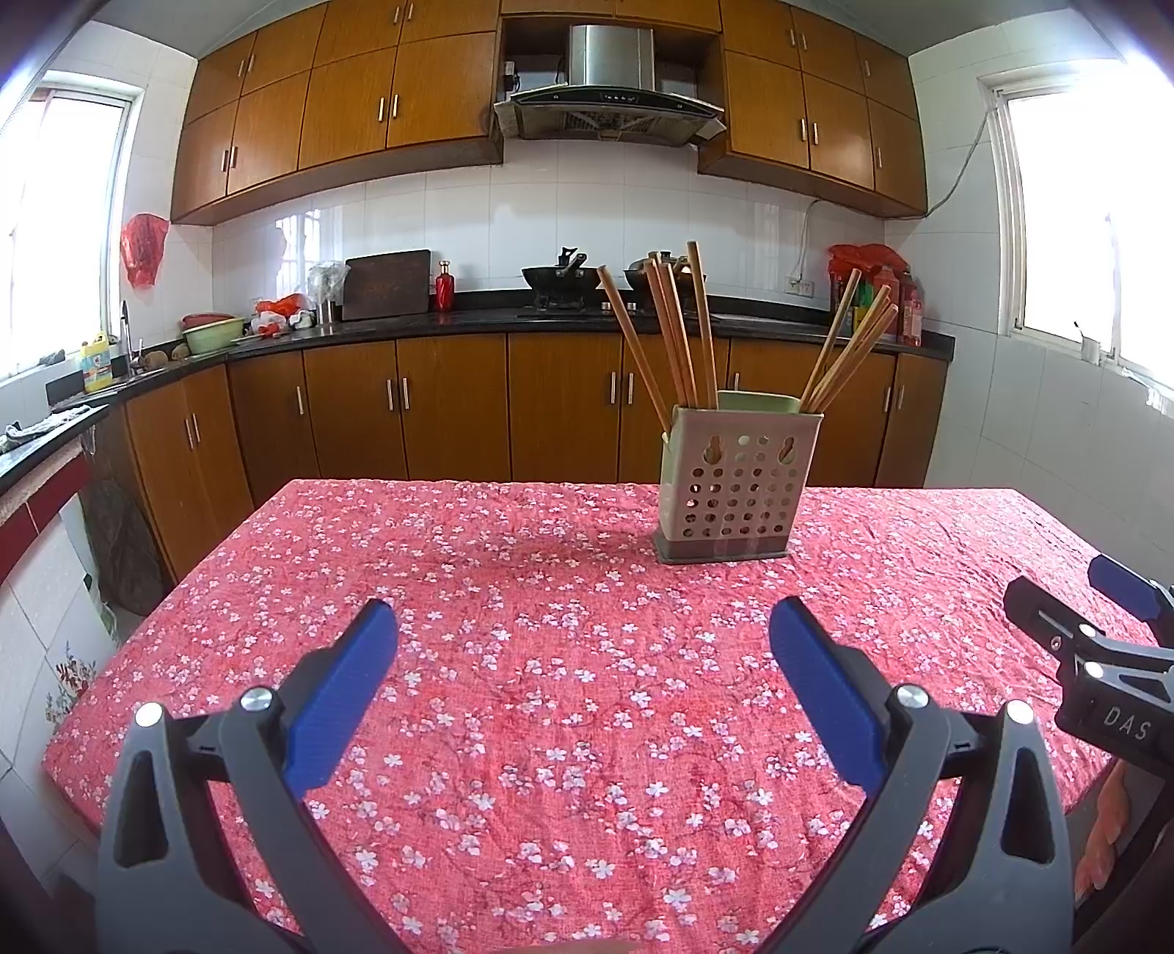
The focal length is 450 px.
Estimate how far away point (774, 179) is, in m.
1.580
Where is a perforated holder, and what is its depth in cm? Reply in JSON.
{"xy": [735, 465], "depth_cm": 35.6}
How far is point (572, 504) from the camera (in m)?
0.493
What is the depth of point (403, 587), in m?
0.344
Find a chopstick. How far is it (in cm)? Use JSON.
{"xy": [813, 382], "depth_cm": 33.2}
